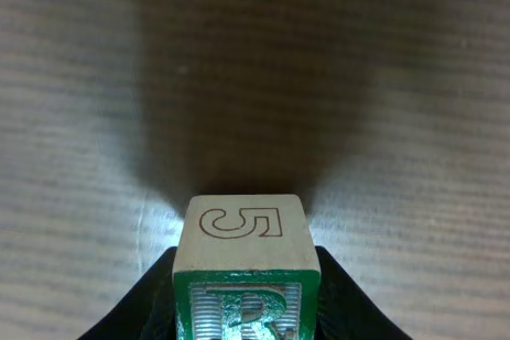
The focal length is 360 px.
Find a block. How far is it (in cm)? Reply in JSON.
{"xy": [245, 263], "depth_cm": 7.3}
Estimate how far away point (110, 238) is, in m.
0.111
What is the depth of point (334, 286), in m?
0.073
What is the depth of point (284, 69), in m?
0.091
